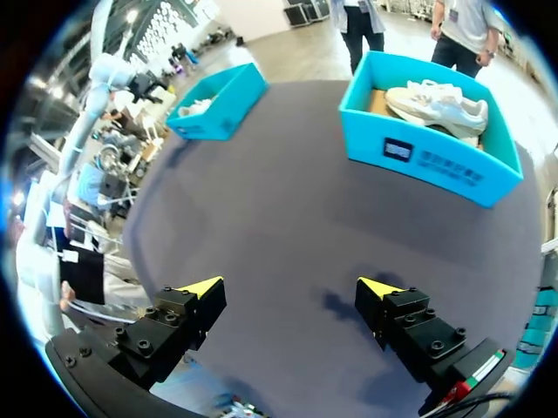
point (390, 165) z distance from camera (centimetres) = 32.5
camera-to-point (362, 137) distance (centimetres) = 29.4
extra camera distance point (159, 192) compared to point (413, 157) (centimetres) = 37.1
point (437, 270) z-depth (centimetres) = 24.7
